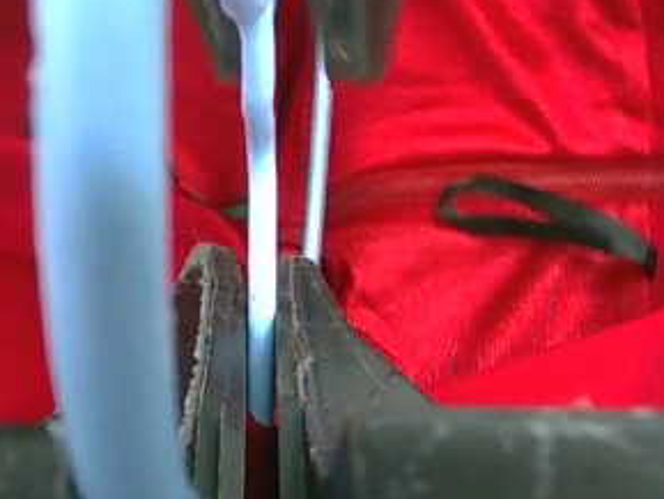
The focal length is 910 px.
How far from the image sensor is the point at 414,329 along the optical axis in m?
0.248

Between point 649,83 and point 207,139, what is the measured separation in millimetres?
124

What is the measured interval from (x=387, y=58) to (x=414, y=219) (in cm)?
13.3

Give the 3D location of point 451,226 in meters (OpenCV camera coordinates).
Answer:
(0.033, -0.007, 0.257)

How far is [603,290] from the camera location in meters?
0.249

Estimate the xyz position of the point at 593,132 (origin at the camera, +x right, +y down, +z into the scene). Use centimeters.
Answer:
(7.3, -3.3, 25.5)

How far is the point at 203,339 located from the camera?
10.1 cm

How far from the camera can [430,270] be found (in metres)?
0.254

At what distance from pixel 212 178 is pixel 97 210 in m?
0.215

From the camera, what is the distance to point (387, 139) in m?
0.260

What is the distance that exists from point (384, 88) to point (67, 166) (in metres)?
0.223

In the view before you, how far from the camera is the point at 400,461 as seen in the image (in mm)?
37

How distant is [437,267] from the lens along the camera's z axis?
0.254 meters

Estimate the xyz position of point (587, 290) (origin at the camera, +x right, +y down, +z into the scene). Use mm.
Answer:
(68, 11, 250)

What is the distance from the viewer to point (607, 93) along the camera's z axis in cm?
25.4

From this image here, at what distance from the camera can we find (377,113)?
261 mm

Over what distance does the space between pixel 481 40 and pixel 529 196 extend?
47mm
